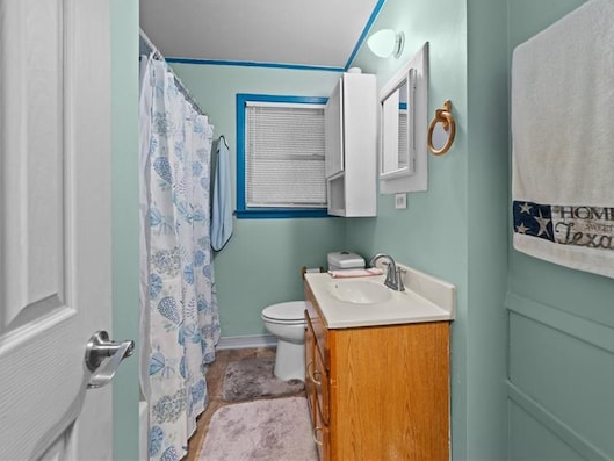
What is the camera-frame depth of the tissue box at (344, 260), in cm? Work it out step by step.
Edge pixels: (327, 261), (365, 259)
Real span parallel to the image plane ≈ 25.8 cm
Span in the image = sqrt((365 - 327)^2 + (261 - 259)^2) = 38 px
Focal length ≈ 300 px
Distance from the camera = focal length * real span / span in the image = 300 * 25.8 / 38 = 203.7 cm
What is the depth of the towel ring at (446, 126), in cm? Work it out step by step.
Edge pixels: (446, 100), (440, 155)
Real span parallel to the image plane ≈ 20.1 cm
Span in the image = sqrt((446 - 440)^2 + (155 - 100)^2) = 55 px
Distance from the camera = focal length * real span / span in the image = 300 * 20.1 / 55 = 109.6 cm
